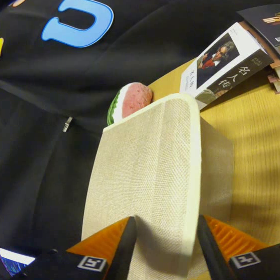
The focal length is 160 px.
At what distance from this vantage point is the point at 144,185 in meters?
0.167

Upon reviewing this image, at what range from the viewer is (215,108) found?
1.184ft

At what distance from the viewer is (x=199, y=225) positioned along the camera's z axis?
10.9cm

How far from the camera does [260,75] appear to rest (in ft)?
0.902

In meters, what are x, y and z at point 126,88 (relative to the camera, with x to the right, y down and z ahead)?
(-0.052, -0.213, 0.574)

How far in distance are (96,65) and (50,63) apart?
288 mm

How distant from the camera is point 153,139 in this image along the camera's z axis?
7.32 inches

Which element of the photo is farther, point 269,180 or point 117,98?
point 117,98

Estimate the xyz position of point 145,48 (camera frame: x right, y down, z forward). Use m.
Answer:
(0.002, -0.455, 0.609)

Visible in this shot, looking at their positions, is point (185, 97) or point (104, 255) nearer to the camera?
point (104, 255)

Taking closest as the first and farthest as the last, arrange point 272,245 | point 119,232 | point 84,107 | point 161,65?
1. point 119,232
2. point 272,245
3. point 161,65
4. point 84,107

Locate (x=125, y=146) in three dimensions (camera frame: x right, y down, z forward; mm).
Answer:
(-20, 9, 230)

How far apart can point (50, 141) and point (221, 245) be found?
1.109 meters

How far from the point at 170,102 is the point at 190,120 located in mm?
53

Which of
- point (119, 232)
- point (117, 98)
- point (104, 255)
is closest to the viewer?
point (104, 255)

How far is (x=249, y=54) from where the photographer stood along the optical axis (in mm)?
187

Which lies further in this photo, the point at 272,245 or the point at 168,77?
the point at 168,77

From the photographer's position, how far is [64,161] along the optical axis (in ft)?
3.217

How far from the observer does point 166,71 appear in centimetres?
70.2

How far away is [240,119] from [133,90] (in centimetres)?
39.6

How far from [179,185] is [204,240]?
58 mm

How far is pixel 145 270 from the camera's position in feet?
0.372

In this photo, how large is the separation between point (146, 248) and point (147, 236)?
15 mm
